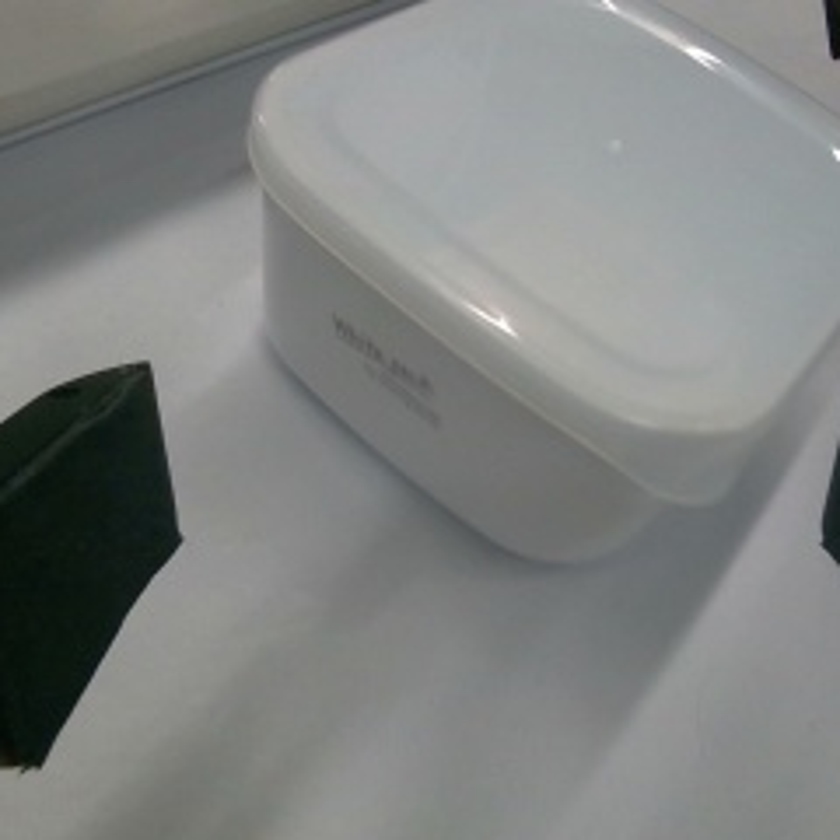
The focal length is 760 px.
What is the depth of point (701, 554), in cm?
18.1
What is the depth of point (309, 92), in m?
0.14
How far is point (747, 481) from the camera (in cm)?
19.7
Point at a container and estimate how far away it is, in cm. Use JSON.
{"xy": [635, 250], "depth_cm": 14.1}
